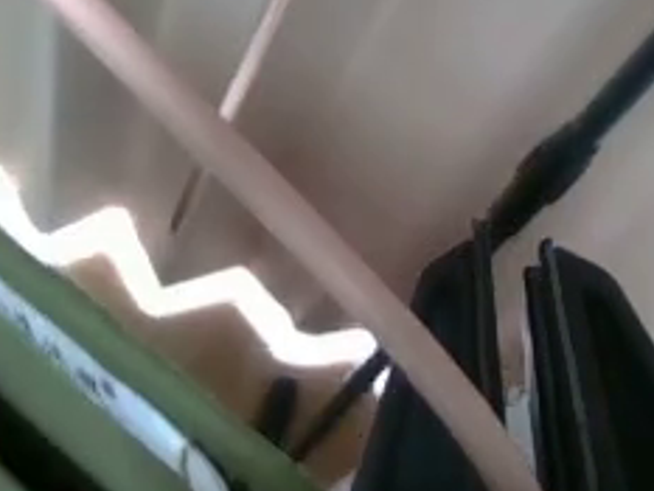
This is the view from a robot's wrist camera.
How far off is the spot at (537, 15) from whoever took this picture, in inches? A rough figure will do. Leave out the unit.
29

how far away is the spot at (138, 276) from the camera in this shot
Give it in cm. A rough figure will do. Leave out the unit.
123

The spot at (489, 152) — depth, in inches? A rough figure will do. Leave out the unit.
35

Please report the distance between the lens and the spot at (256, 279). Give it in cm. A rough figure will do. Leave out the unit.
126

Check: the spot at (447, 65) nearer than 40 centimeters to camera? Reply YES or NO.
NO

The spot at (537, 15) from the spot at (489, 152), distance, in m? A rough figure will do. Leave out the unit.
0.17

